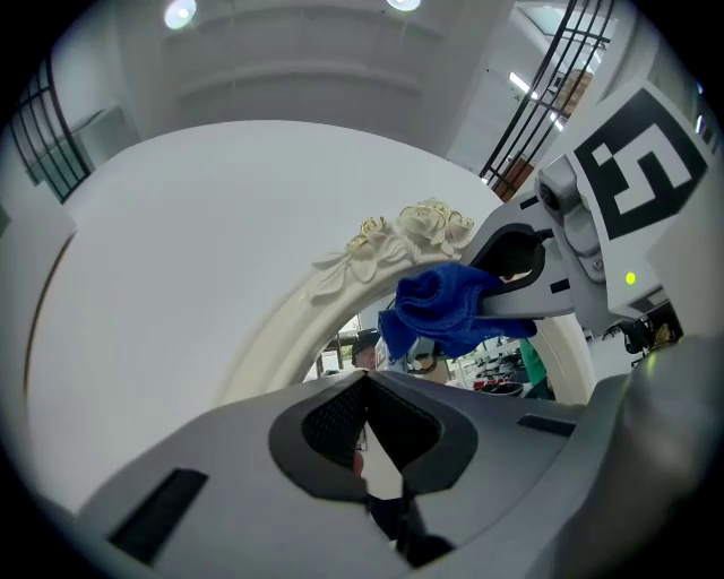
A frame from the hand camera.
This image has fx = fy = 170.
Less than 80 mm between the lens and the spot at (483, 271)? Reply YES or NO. NO
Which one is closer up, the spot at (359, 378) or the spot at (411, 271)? the spot at (359, 378)
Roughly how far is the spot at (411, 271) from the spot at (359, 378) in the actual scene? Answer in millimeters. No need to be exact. 118 mm
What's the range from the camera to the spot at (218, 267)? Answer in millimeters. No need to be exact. 132 mm
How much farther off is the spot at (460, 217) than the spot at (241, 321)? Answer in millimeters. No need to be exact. 72 mm
